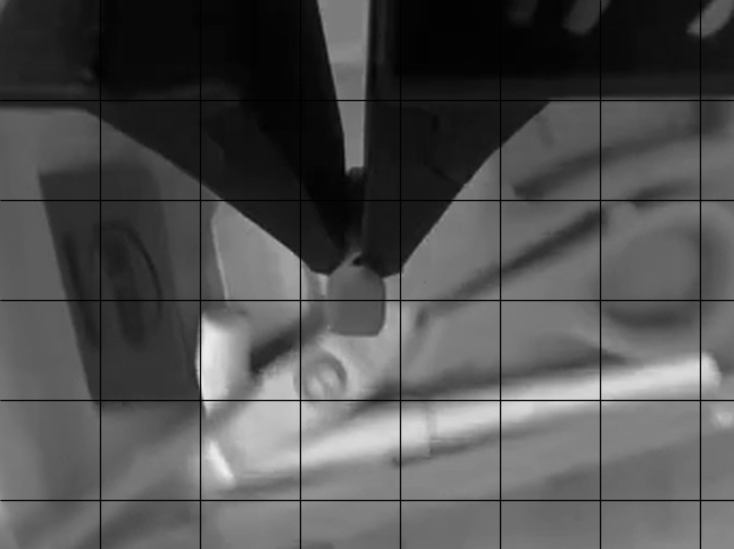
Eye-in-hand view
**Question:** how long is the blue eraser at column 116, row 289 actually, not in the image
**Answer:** 4.8 cm

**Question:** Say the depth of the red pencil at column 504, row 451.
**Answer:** 16.4 cm

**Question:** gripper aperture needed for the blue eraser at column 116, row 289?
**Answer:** 1.9 cm

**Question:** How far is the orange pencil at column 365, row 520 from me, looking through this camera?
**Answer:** 16.3 cm

